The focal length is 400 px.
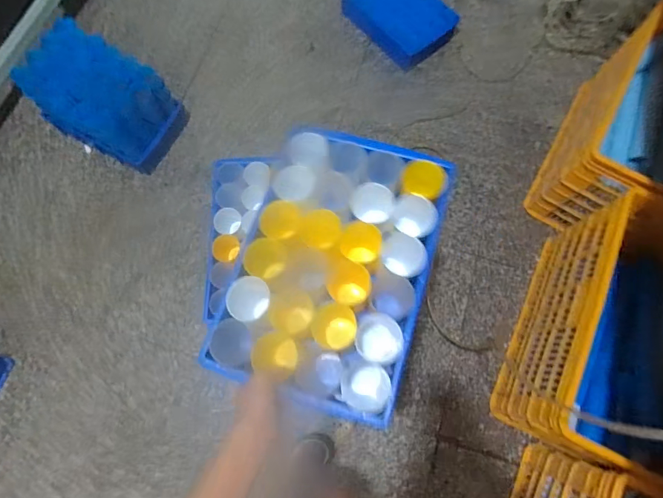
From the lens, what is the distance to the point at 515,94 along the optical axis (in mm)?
1477

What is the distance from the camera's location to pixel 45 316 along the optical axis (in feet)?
4.045

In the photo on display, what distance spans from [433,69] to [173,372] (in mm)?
1343

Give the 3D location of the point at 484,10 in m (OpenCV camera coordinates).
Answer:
(0.584, -0.907, 1.534)

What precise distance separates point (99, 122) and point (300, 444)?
1.128 meters

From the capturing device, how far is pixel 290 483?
1.121m

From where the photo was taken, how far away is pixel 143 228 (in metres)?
1.324

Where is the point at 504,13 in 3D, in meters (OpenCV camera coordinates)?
(0.646, -0.876, 1.501)

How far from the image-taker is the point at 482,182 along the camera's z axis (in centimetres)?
139.3

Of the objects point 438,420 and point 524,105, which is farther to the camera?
point 524,105

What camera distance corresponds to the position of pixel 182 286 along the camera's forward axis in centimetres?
126.9

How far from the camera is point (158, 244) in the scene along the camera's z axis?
131.5 cm

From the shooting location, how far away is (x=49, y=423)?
3.735ft

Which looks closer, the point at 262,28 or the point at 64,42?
the point at 64,42

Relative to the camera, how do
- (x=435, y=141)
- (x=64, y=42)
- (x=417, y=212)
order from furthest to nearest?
1. (x=435, y=141)
2. (x=64, y=42)
3. (x=417, y=212)

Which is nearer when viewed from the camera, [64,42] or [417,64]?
[64,42]

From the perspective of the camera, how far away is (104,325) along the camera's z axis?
1237mm

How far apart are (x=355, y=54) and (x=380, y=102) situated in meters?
0.199

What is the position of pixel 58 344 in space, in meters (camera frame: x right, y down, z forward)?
(-0.821, 0.286, 1.209)

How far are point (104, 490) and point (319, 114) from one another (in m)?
1.288

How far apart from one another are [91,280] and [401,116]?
1.178 metres

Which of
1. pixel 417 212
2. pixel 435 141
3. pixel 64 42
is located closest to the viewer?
pixel 417 212

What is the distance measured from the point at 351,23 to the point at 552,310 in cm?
118.8
